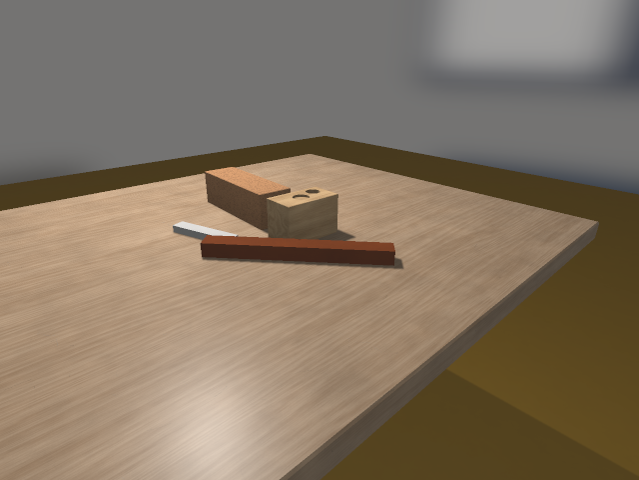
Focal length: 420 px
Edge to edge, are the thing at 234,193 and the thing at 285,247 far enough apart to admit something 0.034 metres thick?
yes
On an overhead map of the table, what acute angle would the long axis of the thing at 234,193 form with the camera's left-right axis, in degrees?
49
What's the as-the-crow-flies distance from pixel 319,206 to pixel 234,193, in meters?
0.154
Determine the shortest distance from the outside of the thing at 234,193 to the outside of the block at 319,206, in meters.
0.026
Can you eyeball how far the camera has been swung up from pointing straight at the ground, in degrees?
67
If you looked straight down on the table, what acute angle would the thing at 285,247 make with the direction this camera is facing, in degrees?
86
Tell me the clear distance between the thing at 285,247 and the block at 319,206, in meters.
0.011
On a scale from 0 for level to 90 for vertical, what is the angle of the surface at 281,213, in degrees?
90
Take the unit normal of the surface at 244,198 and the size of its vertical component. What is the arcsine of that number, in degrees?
0
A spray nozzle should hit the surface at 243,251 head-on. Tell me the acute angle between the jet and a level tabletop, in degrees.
0
